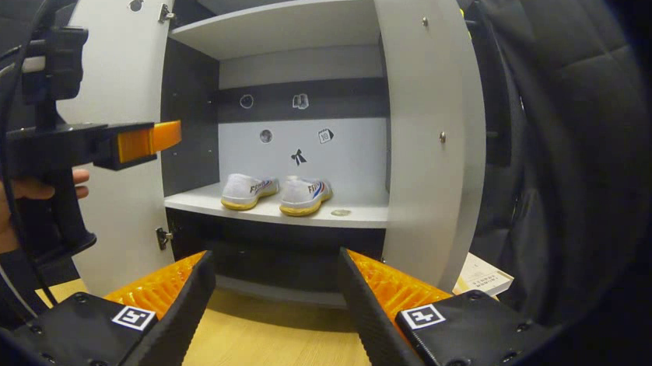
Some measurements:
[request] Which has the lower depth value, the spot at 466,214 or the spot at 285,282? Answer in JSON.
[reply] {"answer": "spot at 466,214"}
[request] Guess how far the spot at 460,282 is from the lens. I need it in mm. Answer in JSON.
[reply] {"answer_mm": 520}
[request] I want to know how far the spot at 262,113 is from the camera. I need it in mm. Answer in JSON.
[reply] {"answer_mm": 658}
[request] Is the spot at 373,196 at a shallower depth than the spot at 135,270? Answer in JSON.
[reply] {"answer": false}
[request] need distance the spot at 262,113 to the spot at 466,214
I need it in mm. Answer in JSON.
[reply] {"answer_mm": 635}
